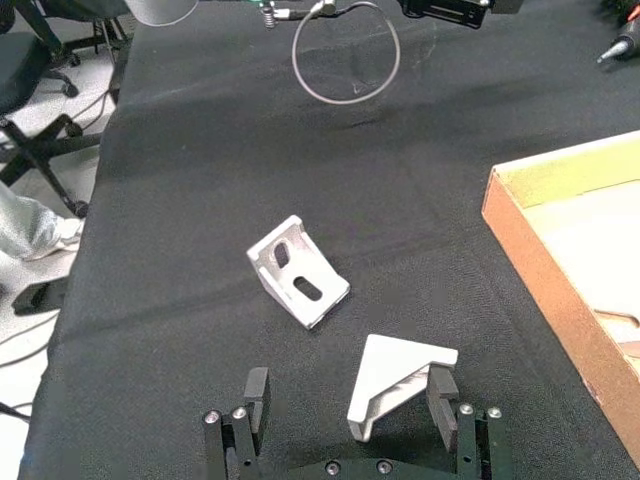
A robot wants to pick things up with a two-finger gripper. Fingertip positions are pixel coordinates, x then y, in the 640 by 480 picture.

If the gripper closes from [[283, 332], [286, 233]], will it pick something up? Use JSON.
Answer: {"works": true}

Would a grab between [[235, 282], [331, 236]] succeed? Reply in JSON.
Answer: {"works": true}

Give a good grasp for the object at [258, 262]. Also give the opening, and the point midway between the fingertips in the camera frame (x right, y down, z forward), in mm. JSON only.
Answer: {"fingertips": [[266, 316], [338, 250]], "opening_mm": 58, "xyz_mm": [-9, 24, 229]}

